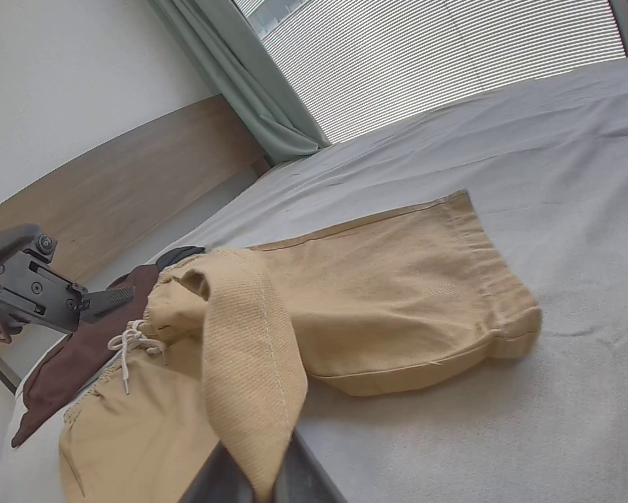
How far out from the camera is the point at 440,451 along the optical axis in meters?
0.112

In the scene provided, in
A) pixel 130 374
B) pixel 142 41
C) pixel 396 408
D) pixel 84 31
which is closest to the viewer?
pixel 396 408

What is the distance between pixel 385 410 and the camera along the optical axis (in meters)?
0.145

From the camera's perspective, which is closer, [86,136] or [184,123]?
[86,136]

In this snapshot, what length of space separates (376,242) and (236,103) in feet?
3.896

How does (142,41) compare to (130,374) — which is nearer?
(130,374)

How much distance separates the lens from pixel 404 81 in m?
1.015

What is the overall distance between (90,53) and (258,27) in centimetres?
74.5

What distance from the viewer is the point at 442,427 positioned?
0.123 meters

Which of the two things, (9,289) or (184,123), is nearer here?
(9,289)

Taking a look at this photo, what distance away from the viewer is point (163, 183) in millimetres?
1025

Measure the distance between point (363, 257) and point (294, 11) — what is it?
4.011ft

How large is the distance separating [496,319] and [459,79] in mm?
1109

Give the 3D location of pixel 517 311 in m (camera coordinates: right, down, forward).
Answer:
(0.114, 0.031, 0.143)

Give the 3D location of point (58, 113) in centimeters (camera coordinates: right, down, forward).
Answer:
(-93.1, -55.0, 75.1)

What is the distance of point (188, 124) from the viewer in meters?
1.136

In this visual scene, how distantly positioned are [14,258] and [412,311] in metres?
0.311

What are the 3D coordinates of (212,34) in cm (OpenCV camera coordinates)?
(-40.8, -97.7, 104.9)

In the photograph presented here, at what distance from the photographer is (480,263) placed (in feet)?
0.656

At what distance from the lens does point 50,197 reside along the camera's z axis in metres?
0.704

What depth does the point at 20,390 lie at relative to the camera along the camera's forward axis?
1.535ft

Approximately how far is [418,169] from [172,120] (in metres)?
1.083

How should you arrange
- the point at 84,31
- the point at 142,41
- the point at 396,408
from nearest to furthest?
the point at 396,408 < the point at 84,31 < the point at 142,41
